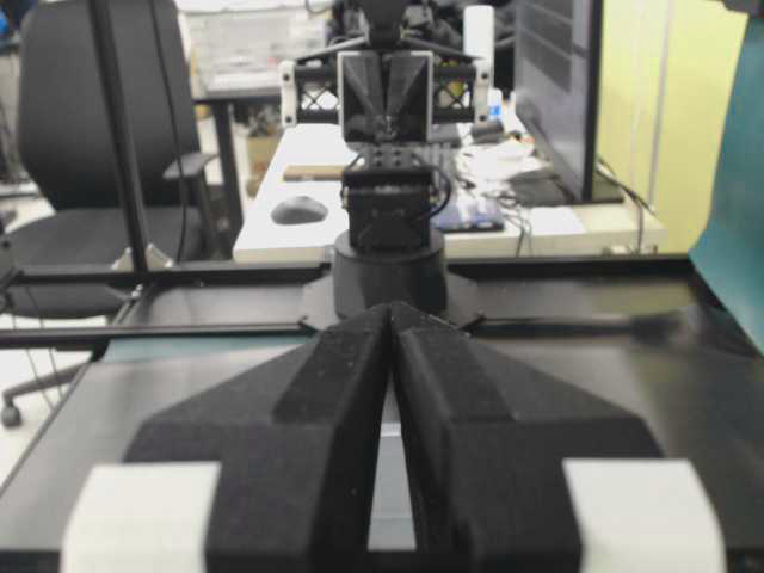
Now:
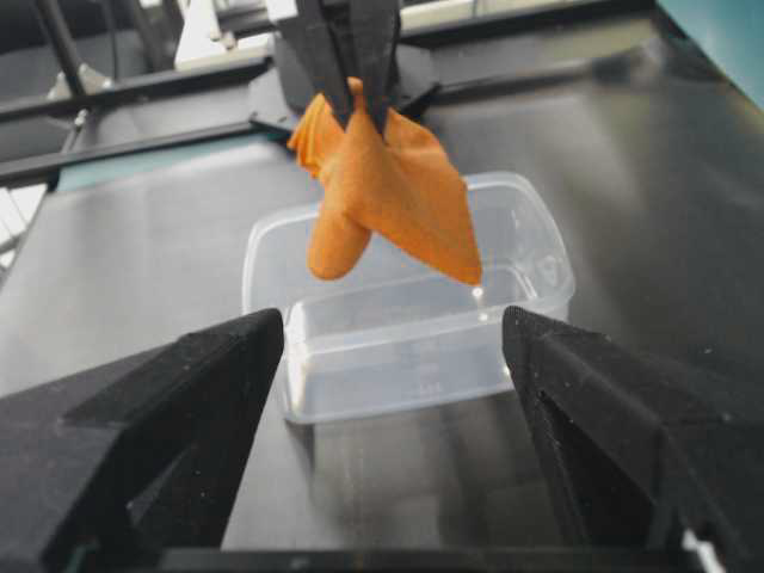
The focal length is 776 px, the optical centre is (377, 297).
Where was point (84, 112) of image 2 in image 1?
[141, 286]
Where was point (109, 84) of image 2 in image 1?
[170, 265]
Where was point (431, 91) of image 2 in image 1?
[476, 322]
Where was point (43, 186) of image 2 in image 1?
[88, 354]
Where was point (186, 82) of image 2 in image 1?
[243, 274]
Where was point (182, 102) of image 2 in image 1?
[236, 292]
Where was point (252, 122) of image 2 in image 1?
[301, 324]
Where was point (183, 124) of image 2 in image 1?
[233, 314]
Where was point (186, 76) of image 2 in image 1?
[244, 269]
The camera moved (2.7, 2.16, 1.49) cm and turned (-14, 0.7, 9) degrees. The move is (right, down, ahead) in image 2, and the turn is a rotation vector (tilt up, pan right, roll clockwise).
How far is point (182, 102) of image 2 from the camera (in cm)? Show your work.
In image 1: (236, 292)
Lens distortion: small
With the camera's turn undone = (236, 292) rotated by (14, -0.7, -9) degrees = (208, 123)
Parallax in x = 208 − 182 = 26 px
Pixels from centre = 208 − 377 = -169 px
Depth = (focal length × move right − pixels from centre × move ahead) / parallax = (776 × 2.7 − (-169) × 1.49) / 26 = (2095.2 − (-251.81)) / 26 = 2347.01 / 26 = 90.3 cm
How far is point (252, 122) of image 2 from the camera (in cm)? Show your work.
In image 1: (301, 324)
Lens distortion: small
With the camera's turn undone = (301, 324) rotated by (14, -0.7, -9) degrees = (280, 145)
Parallax in x = 280 − 252 = 28 px
Pixels from centre = 280 − 377 = -97 px
Depth = (focal length × move right − pixels from centre × move ahead) / parallax = (776 × 2.7 − (-97) × 1.49) / 28 = (2095.2 − (-144.53)) / 28 = 2239.73 / 28 = 80.0 cm
